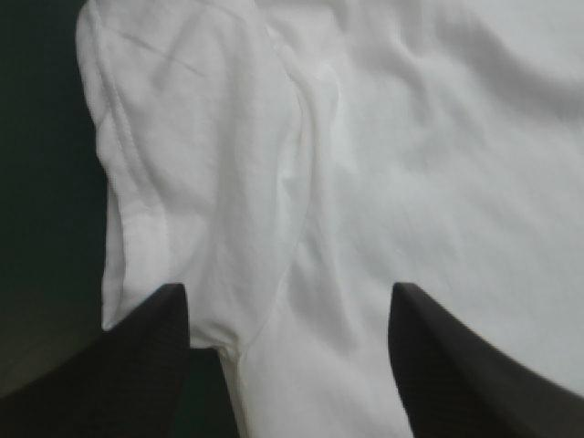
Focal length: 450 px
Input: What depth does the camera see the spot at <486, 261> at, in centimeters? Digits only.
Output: 22.8
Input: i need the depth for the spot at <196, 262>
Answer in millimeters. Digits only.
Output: 195
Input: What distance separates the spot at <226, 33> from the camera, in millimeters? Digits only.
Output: 195
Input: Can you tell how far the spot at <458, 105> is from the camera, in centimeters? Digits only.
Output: 23.6
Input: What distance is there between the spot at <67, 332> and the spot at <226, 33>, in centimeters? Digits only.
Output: 15.0
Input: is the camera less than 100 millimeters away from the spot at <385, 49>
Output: no
